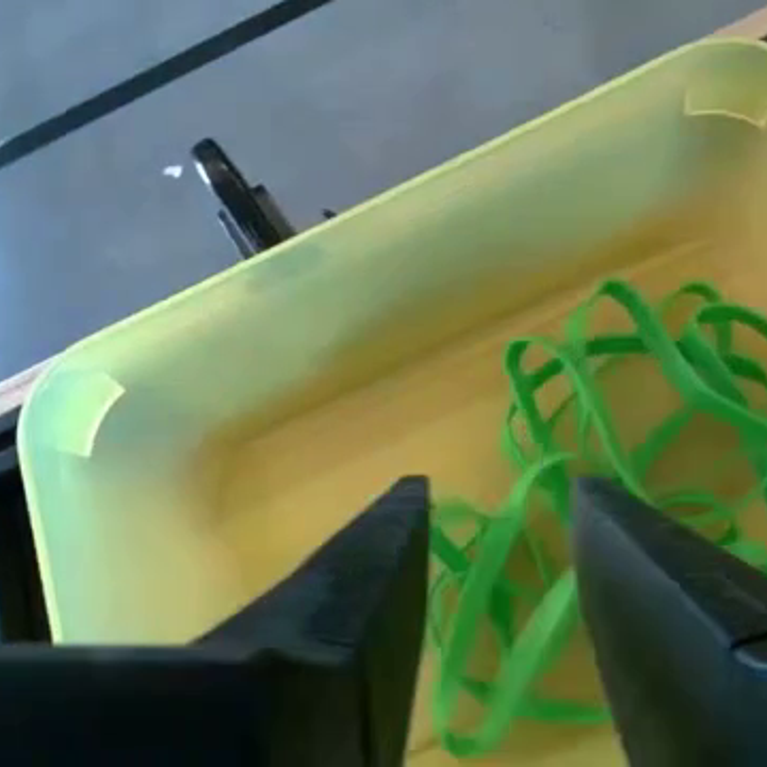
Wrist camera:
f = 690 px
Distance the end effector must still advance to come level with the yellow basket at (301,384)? 89 millimetres
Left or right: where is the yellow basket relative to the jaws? left
